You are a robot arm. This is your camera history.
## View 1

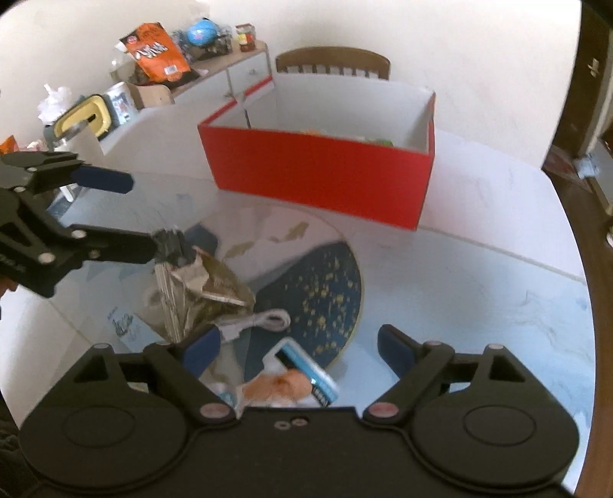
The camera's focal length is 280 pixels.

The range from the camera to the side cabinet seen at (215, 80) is 83.7 cm.
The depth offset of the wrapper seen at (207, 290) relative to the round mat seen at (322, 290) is -3.8 cm.
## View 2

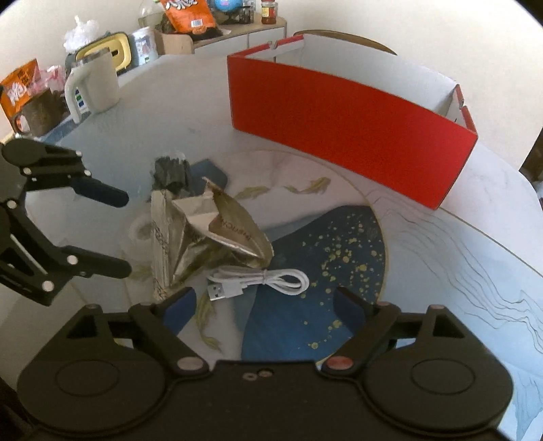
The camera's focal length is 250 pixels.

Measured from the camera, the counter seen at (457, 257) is 20.8 cm away.
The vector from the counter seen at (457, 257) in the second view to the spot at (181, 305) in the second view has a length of 26.0 cm.
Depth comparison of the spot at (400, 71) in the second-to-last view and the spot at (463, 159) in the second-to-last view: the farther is the spot at (400, 71) in the second-to-last view.
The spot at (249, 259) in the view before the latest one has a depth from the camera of 32.0 cm.
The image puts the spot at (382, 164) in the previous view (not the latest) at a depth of 26.6 cm.
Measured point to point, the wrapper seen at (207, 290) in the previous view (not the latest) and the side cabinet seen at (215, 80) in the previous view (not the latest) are 92.0 cm apart.
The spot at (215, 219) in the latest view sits 18.3 cm from the camera.
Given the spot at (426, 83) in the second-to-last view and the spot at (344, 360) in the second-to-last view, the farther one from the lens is the spot at (426, 83) in the second-to-last view.
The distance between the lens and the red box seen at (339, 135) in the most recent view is 25.0 cm.
